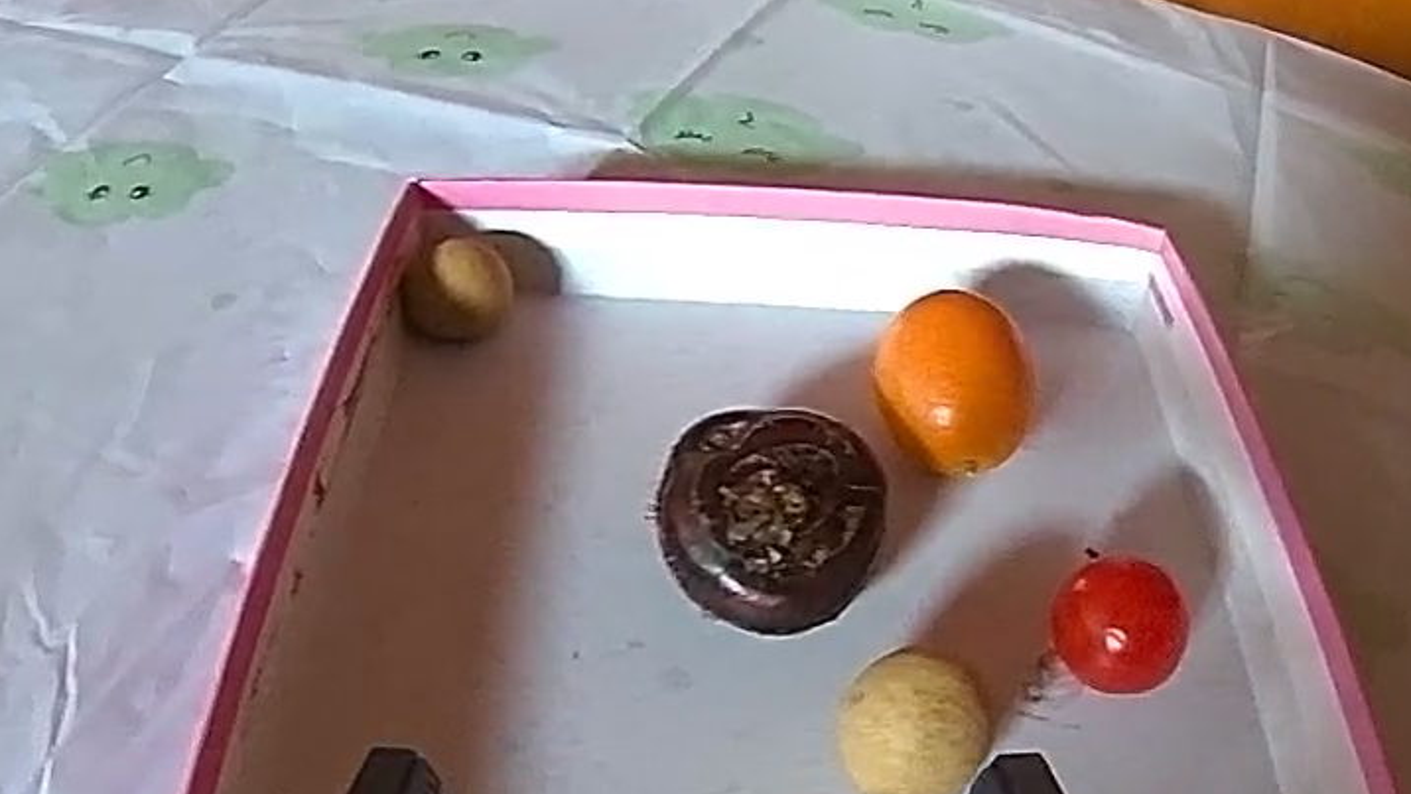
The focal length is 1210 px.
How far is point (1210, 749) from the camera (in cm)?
20.8
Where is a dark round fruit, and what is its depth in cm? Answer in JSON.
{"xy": [769, 499], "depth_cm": 21.4}
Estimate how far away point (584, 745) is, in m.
0.204
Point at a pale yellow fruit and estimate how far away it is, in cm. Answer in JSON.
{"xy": [911, 714], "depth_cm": 18.5}
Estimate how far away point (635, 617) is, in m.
0.224
